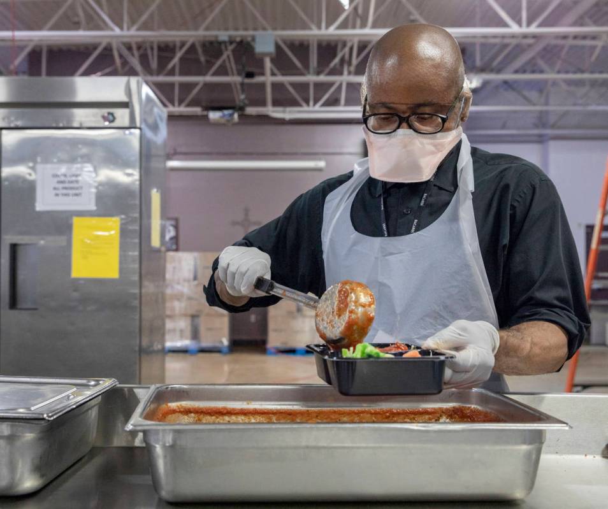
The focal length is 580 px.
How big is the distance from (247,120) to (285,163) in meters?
1.42

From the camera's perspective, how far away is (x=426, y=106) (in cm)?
157

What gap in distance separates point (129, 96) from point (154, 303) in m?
1.26

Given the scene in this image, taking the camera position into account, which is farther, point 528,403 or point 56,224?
point 56,224

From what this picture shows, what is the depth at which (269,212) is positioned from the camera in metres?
11.0

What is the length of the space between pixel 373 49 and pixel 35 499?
1381mm

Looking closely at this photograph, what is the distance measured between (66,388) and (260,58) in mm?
9301

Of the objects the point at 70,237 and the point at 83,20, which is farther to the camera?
the point at 83,20

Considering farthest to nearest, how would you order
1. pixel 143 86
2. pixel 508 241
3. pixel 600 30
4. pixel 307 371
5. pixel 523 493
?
pixel 307 371 > pixel 600 30 > pixel 143 86 > pixel 508 241 > pixel 523 493

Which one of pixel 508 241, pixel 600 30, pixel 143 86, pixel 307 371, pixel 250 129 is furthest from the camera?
pixel 250 129

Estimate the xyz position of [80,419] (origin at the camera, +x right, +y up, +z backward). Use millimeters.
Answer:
(-495, -366, -1274)

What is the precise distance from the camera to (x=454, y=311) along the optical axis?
159 cm

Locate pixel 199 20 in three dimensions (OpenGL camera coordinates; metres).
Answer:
(-1.47, 3.30, -8.09)

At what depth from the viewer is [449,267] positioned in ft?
5.24

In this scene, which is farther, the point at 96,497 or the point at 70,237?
the point at 70,237

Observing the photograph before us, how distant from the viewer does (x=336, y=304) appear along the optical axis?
1.28 meters

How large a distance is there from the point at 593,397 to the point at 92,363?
107 inches

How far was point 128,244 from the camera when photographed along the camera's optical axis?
334 centimetres

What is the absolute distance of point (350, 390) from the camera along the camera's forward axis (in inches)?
42.2

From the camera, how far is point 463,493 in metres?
1.06

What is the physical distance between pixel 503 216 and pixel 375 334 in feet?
1.60

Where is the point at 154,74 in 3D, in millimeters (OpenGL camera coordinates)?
(-2310, 2788, -8891)

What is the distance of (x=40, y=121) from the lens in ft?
11.0
